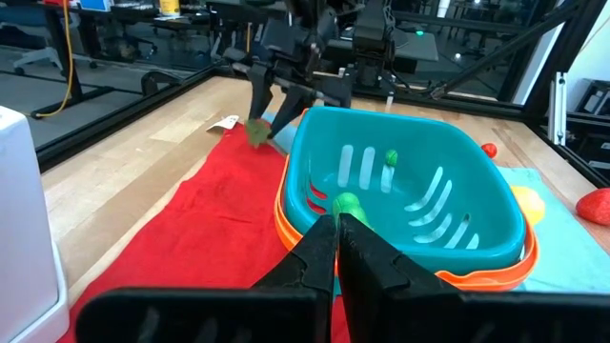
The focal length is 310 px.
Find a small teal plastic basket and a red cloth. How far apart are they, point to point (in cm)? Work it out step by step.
Small teal plastic basket: pixel (439, 203), depth ~ 31.6 cm
Red cloth: pixel (208, 244), depth ~ 27.2 cm
Offset in the image plane ~ 22.6 cm
Depth offset = 31.6 - 27.2 = 4.4 cm
Total distance = sqrt(offset in the image plane**2 + depth offset**2) = sqrt(22.6**2 + 4.4**2) = 23.0 cm
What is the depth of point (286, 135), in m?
0.469
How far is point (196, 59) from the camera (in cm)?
347.5
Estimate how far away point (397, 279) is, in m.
0.061
